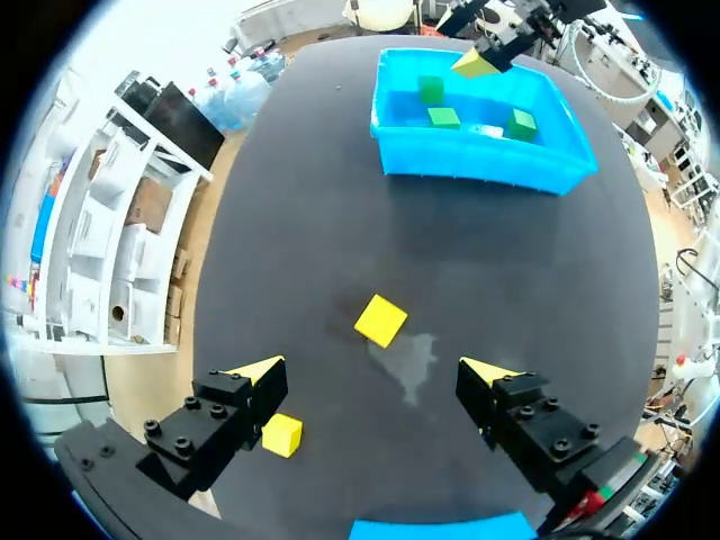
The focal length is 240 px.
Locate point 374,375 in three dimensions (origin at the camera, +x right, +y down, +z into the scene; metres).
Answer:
(0.003, 0.091, 0.200)

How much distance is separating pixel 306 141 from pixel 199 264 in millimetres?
1209

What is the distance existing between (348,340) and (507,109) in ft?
1.199

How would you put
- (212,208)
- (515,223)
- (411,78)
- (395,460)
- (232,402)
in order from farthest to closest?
(212,208) > (411,78) > (515,223) > (395,460) > (232,402)

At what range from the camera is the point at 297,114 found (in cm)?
27.5

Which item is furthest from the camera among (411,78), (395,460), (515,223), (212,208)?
(212,208)

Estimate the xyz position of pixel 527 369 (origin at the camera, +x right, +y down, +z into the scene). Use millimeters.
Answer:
(152, 93, 181)

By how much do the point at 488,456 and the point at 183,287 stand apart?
4.984ft

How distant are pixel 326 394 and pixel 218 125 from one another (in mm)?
1714

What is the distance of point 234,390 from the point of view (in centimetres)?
6.4

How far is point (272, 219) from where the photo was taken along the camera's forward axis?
0.243m

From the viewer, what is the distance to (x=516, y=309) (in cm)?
19.4

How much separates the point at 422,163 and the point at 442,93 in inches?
5.36

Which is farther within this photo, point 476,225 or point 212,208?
point 212,208

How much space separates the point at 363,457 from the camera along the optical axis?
7.28 inches

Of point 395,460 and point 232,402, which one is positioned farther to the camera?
point 395,460

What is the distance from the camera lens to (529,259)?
201mm

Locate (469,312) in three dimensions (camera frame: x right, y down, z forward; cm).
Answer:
(9.0, 3.4, 20.0)

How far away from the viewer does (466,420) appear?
0.592 feet

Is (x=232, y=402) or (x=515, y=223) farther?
(x=515, y=223)

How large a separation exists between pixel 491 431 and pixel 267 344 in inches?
8.40

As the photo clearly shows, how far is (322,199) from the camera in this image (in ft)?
0.786

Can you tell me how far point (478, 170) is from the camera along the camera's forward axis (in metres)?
0.199
